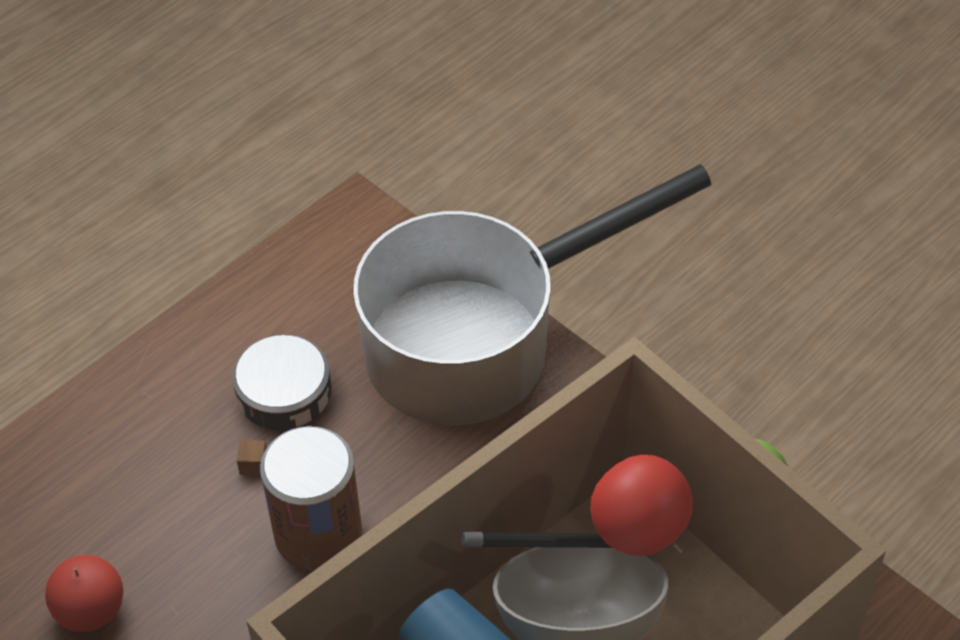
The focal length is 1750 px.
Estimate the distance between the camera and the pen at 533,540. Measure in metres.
Approximately 1.32 m.
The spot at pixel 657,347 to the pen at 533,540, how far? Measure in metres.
Around 1.10 m, point to point.
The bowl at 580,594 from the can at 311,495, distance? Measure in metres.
It's about 0.22 m.
